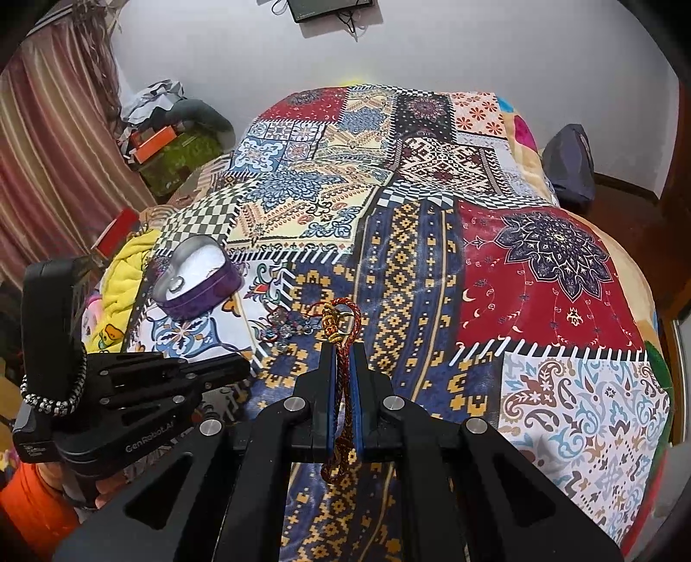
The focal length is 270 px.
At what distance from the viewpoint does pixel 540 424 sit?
85 mm

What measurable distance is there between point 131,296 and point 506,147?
887 millimetres

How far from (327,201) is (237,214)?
12.4cm

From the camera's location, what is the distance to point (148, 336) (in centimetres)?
24.2

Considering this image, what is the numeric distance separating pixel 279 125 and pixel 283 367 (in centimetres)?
63.7

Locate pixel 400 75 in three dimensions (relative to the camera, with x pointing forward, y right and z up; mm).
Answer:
(1005, 319, 1062)

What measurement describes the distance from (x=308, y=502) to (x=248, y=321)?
163 millimetres

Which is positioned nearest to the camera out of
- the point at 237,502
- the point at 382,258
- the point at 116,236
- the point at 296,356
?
the point at 237,502

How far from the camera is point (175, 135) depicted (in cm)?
118.3

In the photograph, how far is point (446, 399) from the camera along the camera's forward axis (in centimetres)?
12.6

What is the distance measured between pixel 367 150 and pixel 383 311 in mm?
438

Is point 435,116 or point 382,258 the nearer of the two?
point 382,258

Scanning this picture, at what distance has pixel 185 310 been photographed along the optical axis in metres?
0.243

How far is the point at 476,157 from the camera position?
1.472 feet

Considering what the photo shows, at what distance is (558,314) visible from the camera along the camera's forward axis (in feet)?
0.412

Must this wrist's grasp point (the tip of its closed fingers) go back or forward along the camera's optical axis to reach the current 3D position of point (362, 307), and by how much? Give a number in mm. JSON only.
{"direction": "forward", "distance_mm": 91}

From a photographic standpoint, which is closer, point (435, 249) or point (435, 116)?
point (435, 249)

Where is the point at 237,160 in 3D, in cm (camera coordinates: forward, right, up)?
(55.8, -23.8, 30.0)

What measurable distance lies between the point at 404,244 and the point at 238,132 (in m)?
1.788

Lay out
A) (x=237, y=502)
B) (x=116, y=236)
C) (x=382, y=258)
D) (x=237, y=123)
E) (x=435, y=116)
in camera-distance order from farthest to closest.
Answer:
(x=237, y=123) > (x=116, y=236) > (x=435, y=116) > (x=382, y=258) > (x=237, y=502)

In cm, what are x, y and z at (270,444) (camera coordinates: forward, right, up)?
(6.1, -1.8, -4.2)

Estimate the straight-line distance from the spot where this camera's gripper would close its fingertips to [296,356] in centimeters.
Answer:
8.3

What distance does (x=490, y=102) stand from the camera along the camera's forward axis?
18.50 inches

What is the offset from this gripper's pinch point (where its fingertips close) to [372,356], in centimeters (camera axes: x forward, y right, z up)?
(6.5, 2.6, -1.6)

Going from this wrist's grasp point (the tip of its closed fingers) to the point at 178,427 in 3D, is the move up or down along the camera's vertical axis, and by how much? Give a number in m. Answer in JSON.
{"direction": "down", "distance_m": 0.036}

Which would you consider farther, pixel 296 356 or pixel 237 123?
pixel 237 123

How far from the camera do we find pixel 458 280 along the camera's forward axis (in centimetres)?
19.5
